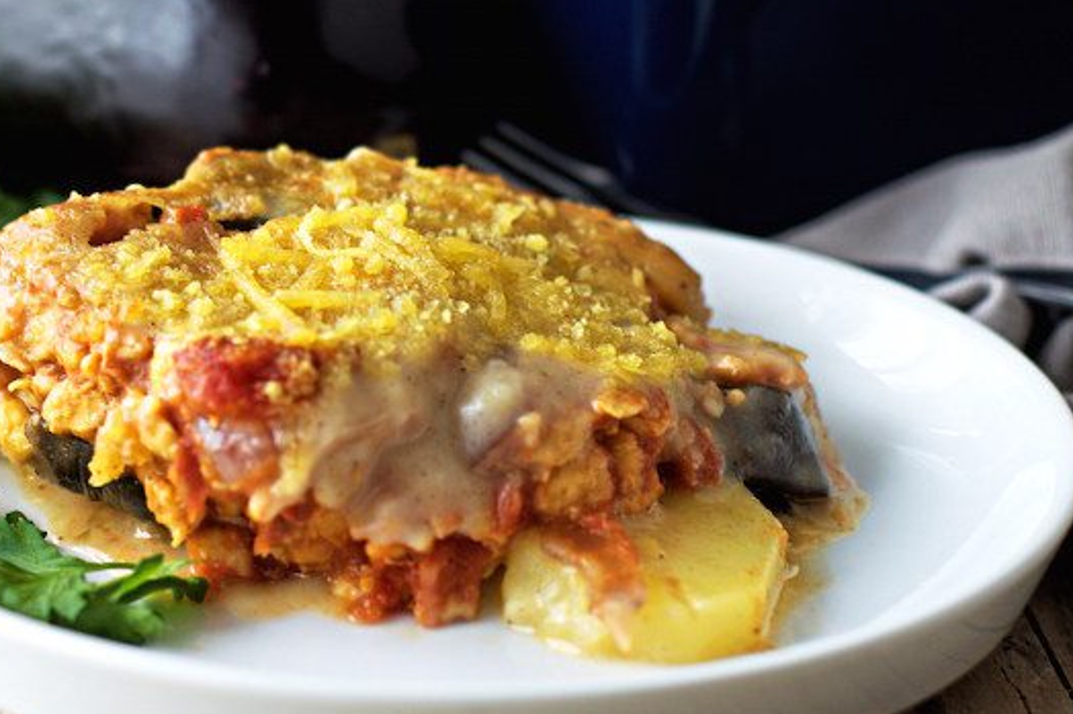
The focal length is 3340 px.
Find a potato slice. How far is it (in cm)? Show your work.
Location: (678, 575)
Edges: (506, 612), (787, 559)
Size in the image = √((787 - 506)² + (612 - 559)²) = 286 px
Physical size ≈ 4.3 cm
Depth = focal length · physical size / size in the image = 3340 · 4.3 / 286 = 50.2 cm
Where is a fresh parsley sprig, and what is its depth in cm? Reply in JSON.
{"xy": [33, 565], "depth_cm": 51.1}
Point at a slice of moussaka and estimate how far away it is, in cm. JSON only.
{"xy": [369, 377], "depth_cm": 50.0}
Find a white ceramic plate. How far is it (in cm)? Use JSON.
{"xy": [508, 686], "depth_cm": 46.0}
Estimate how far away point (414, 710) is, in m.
0.46
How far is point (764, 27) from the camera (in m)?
0.70
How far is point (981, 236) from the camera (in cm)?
68.7
